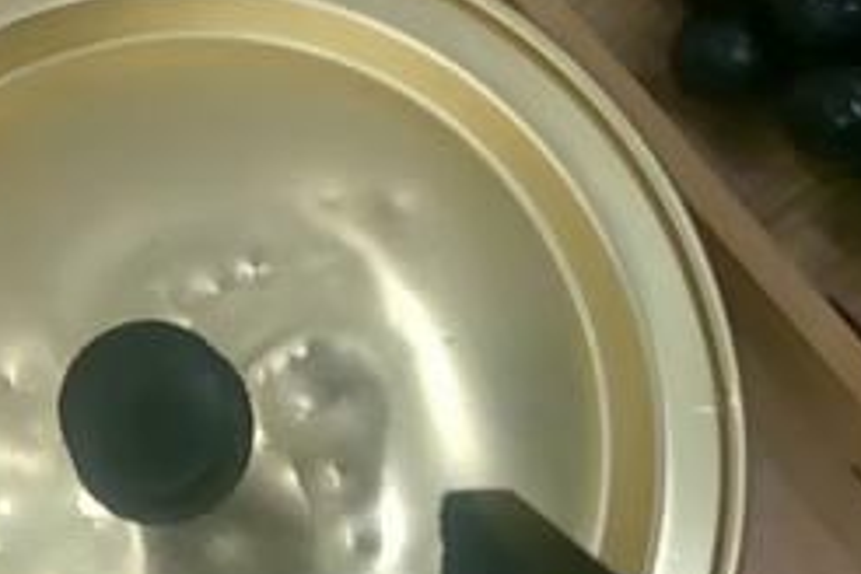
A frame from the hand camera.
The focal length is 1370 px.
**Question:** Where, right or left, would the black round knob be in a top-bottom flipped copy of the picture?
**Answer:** left

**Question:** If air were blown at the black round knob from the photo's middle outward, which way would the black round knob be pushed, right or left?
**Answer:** left

